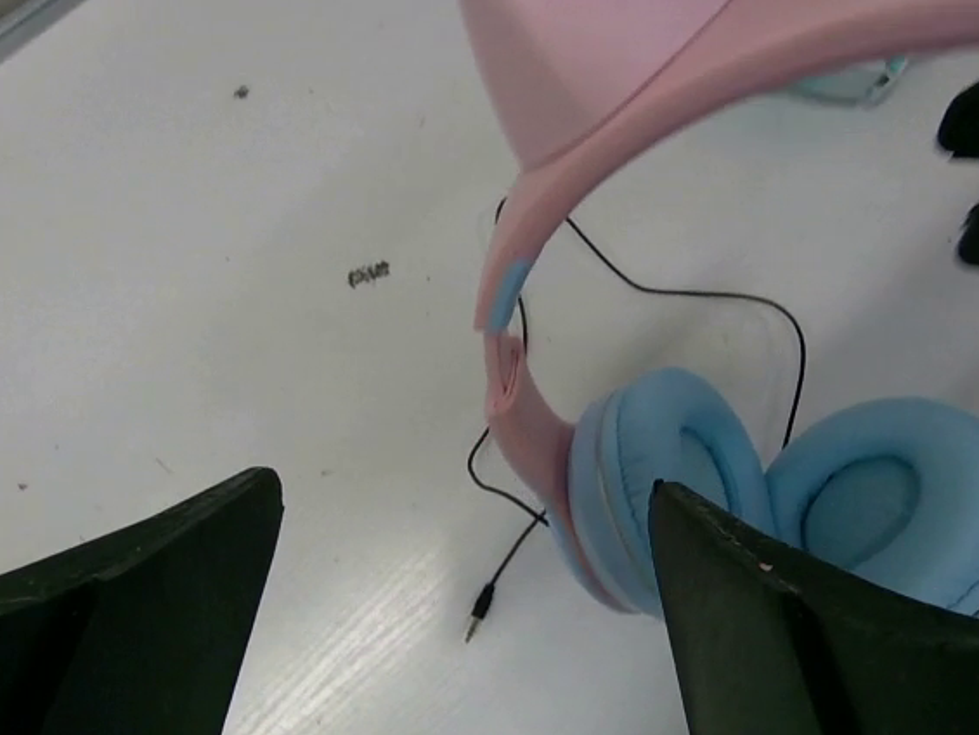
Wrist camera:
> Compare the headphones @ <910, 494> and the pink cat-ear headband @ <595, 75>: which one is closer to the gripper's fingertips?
pink cat-ear headband
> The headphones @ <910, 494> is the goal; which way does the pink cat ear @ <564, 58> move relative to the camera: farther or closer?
farther
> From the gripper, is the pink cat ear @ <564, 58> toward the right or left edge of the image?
right
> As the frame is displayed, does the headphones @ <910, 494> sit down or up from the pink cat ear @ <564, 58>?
down
